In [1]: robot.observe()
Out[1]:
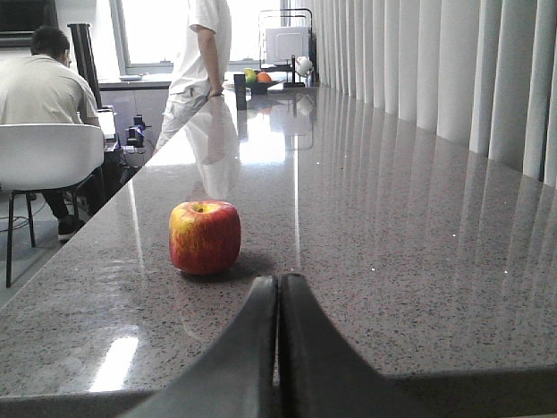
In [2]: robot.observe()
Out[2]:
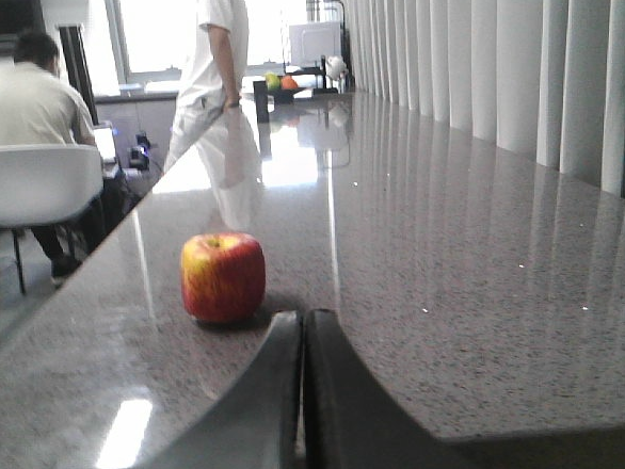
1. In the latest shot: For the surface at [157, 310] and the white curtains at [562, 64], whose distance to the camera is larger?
The white curtains at [562, 64]
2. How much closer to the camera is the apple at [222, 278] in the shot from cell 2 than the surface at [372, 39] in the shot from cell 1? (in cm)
126 centimeters
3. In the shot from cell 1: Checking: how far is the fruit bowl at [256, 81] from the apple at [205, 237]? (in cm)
210 centimeters
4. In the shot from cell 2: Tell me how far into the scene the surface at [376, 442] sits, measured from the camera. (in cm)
7 centimeters
